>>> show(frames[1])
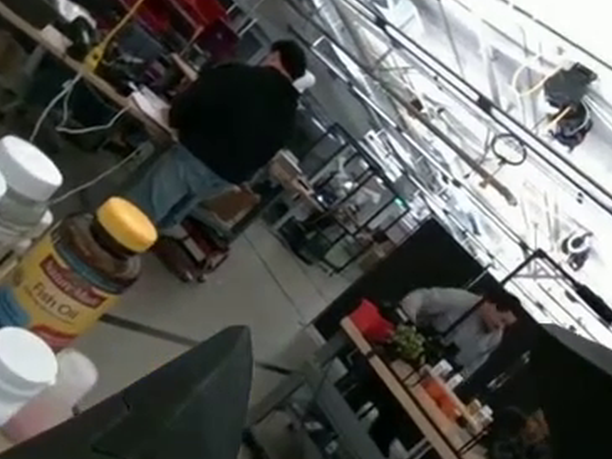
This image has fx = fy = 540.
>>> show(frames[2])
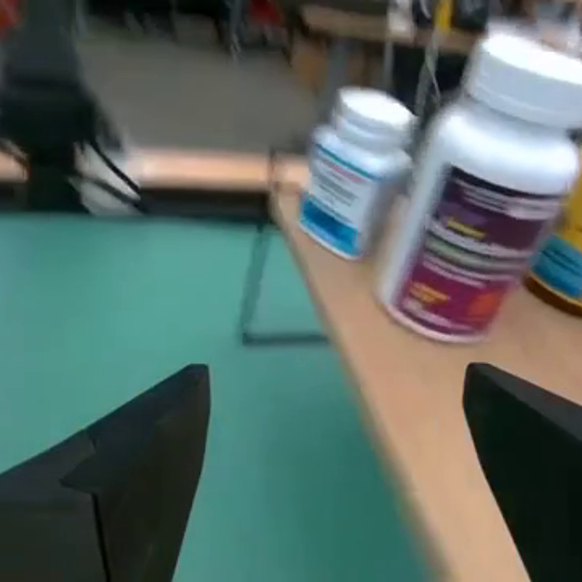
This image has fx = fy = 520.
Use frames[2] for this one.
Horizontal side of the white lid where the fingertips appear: left
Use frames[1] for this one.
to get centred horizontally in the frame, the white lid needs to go right.
